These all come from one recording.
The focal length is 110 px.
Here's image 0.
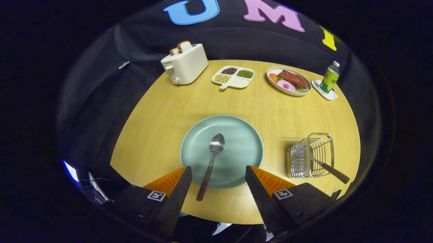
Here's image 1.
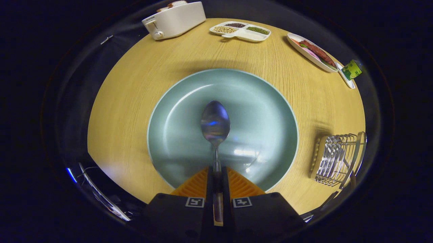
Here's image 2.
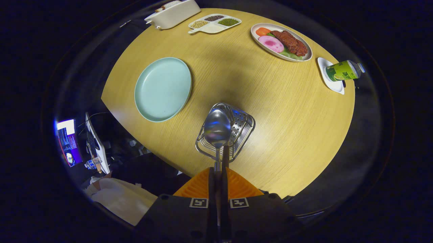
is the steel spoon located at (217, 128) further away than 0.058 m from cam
Yes
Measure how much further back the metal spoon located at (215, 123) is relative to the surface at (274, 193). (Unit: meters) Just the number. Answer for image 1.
0.074
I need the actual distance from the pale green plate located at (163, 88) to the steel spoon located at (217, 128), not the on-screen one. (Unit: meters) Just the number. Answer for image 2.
0.234
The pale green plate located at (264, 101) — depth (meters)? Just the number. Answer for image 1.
0.150
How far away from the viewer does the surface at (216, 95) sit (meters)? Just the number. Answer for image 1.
0.155
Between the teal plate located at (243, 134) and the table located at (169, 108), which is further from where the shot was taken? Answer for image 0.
table
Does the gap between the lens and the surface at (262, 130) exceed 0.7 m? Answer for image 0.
No
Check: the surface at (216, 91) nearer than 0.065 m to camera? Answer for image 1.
No
